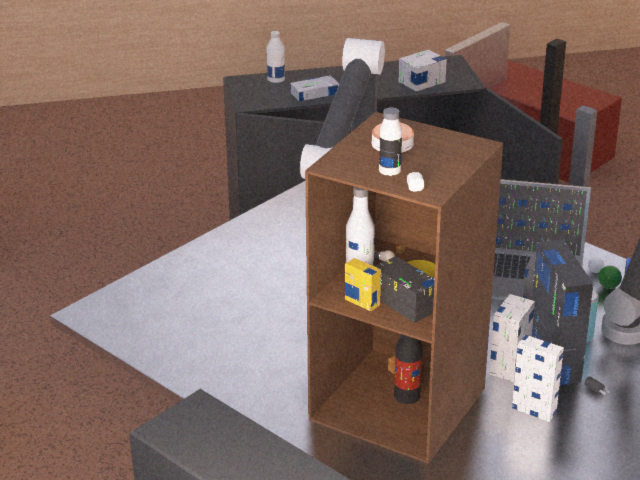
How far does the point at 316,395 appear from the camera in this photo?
295.6cm

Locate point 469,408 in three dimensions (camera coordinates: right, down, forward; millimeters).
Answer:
(336, 379, 2995)

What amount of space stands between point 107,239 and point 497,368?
2641 mm

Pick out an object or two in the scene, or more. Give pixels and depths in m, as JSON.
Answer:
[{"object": "box", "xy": [537, 377], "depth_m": 2.916}]

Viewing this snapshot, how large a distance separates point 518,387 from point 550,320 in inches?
7.47

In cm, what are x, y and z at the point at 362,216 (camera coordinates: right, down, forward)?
(8.8, -4.9, 276.0)

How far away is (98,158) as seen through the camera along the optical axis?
597.2cm

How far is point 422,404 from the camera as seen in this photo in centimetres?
300.2

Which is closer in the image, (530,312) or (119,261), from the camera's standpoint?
(530,312)

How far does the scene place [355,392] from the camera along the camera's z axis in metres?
3.040

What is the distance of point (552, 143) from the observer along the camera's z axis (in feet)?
14.040

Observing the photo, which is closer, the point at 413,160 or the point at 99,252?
the point at 413,160

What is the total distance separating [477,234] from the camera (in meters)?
2.734

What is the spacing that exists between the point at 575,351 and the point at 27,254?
286.1 cm

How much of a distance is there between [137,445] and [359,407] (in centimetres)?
95.6

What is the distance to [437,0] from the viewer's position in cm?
662.2

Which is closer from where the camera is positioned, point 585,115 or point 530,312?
point 530,312

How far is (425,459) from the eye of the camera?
284.3 centimetres
